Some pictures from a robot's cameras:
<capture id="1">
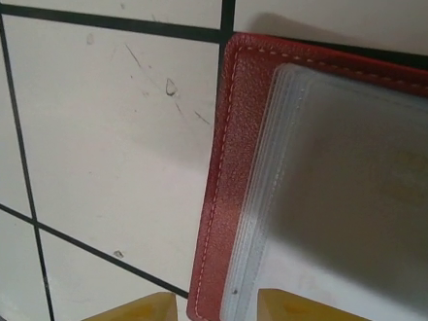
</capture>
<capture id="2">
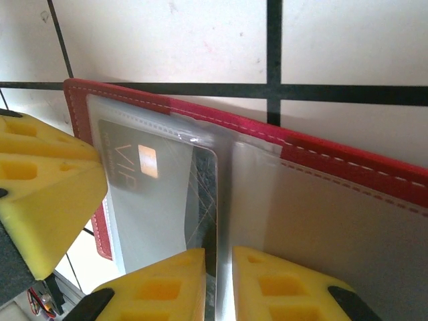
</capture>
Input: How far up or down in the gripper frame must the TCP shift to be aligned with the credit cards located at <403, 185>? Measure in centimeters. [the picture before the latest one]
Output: Up by 3.1 cm
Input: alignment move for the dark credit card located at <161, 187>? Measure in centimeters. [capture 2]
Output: Left by 2.1 cm; up by 2.2 cm
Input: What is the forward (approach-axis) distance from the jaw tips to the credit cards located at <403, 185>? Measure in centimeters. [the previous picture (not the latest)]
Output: Approximately 0.7 cm
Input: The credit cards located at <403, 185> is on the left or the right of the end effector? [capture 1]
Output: Right
